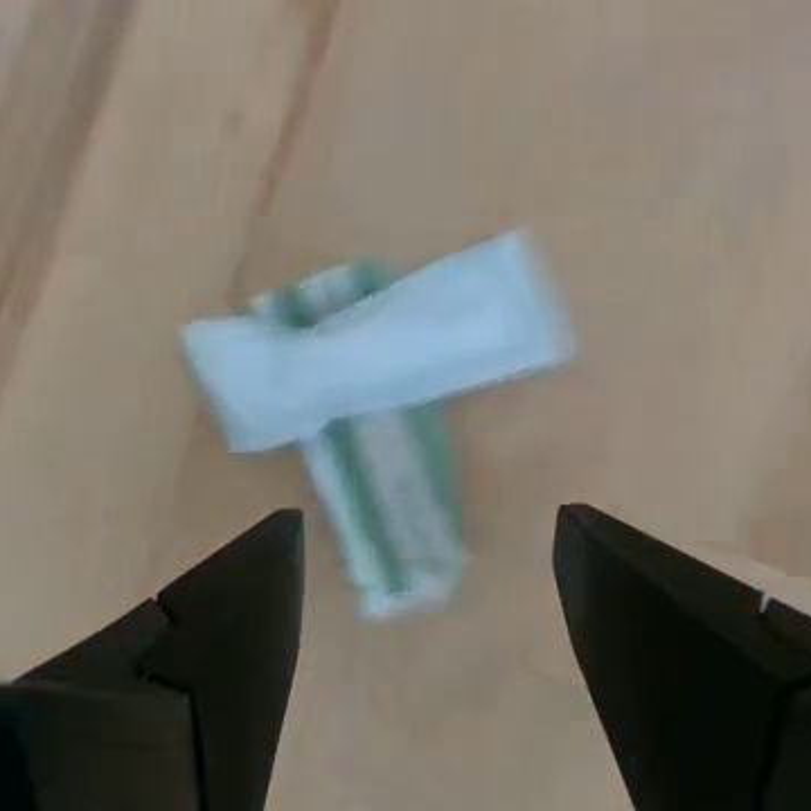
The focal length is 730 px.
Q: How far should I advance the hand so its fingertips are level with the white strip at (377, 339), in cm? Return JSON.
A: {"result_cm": 7.6}
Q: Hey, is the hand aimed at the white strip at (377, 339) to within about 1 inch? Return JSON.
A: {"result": true}
